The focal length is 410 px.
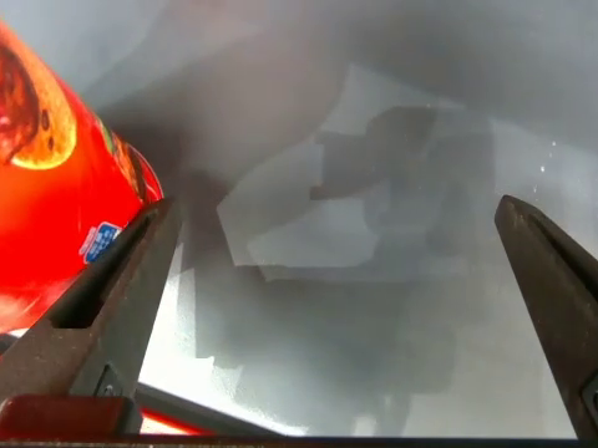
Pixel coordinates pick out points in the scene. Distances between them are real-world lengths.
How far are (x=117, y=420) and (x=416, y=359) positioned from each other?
10.6cm

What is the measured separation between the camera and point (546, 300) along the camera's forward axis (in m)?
0.097

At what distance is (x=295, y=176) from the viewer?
5.92 inches

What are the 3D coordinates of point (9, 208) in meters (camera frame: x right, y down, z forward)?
(-0.049, -0.003, 0.071)

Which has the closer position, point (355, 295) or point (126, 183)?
point (126, 183)

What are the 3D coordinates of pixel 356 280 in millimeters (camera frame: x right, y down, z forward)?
(20, 20, 145)

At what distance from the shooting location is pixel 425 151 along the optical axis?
0.156 meters

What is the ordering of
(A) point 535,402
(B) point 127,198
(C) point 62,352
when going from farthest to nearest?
(A) point 535,402 → (B) point 127,198 → (C) point 62,352

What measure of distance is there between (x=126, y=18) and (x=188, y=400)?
0.150 metres

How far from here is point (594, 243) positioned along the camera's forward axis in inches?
6.11

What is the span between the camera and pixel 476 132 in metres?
0.160

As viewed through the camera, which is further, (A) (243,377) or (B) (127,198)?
(A) (243,377)

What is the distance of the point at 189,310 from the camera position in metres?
0.147

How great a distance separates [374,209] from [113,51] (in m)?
0.119

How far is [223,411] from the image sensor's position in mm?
145

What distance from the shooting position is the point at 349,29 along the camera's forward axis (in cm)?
16.2

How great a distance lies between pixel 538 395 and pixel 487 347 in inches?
0.94

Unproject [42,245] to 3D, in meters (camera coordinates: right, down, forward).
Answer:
(-0.050, 0.004, 0.081)

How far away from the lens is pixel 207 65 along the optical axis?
6.22 inches

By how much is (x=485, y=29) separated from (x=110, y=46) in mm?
152

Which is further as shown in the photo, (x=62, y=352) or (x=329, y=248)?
(x=329, y=248)

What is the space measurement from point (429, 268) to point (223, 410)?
3.48 inches

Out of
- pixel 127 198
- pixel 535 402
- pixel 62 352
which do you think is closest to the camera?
pixel 62 352
